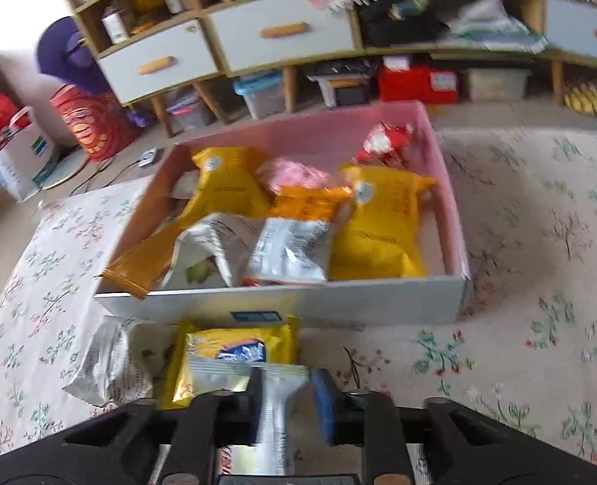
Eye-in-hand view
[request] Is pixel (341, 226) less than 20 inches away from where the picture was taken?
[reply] Yes
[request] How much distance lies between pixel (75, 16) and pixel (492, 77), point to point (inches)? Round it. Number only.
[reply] 50
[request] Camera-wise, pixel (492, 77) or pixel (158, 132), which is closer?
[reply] pixel (492, 77)
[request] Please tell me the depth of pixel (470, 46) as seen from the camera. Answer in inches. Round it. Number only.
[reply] 31
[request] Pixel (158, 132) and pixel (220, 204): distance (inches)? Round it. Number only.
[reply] 45
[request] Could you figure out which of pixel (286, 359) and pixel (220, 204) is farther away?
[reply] pixel (220, 204)
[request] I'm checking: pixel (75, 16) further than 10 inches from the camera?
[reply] Yes
